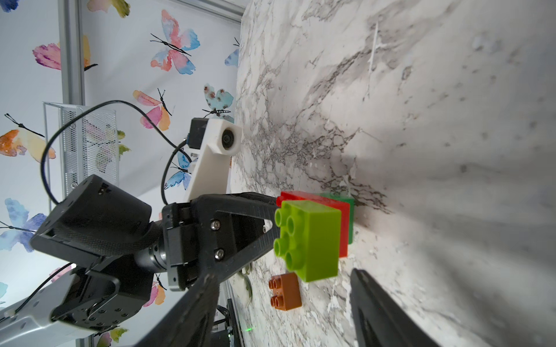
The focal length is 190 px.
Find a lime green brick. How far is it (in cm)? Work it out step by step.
Location: (307, 243)
Edges: (275, 239), (339, 242)
Apparent size = sqrt((339 - 275)^2 + (242 - 239)^2) = 64 px
Actual size: about 3.3 cm
Distance from the camera = focal length * actual size / apparent size = 190 * 3.3 / 64 = 9.8 cm
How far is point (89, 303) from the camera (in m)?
0.181
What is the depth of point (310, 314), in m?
0.190
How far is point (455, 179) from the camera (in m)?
0.087
